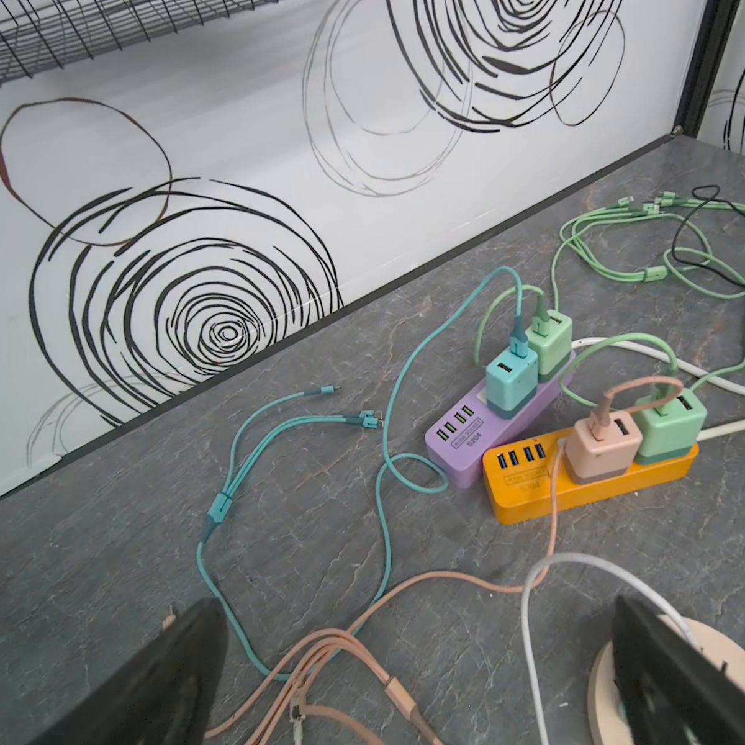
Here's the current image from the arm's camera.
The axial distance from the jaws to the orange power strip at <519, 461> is 0.206 m.
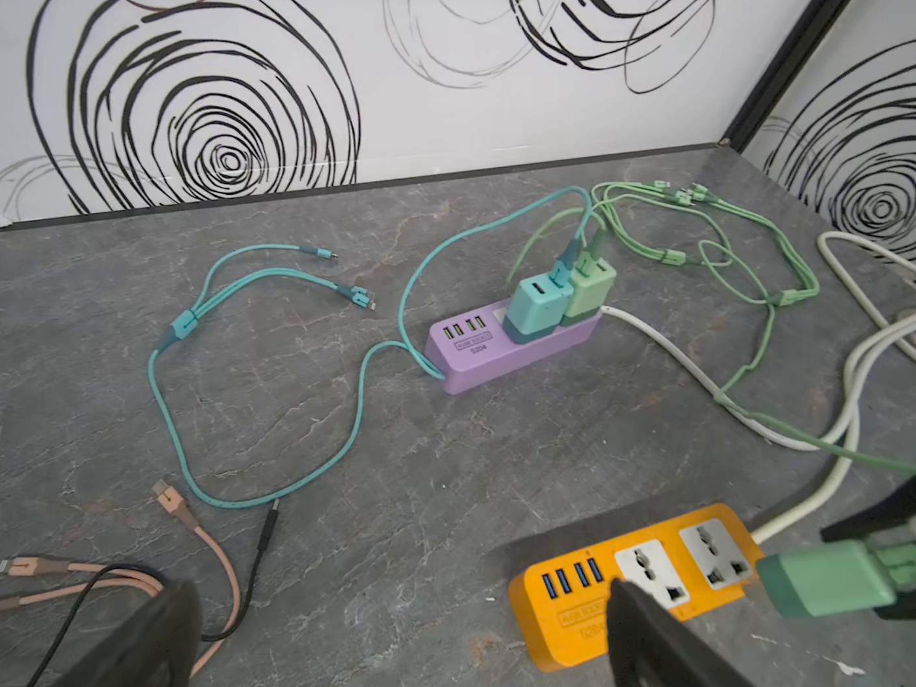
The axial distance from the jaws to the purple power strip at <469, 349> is 0.251 m.
